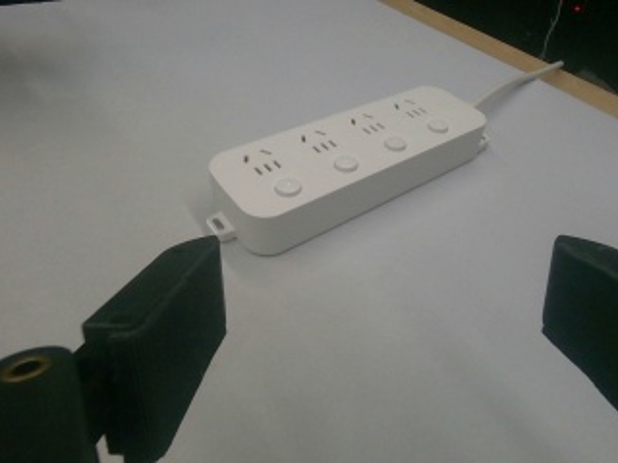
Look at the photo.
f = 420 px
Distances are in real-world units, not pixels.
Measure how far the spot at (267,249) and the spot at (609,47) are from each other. Close to 2.300 m.
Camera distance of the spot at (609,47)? The camera is 1.837 m from the spot at (609,47).
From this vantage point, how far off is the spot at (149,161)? The spot at (149,161) sits about 0.303 m away.
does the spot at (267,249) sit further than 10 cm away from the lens yes
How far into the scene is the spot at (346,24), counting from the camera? Roughly 0.505 m.
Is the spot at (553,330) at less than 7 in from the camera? yes
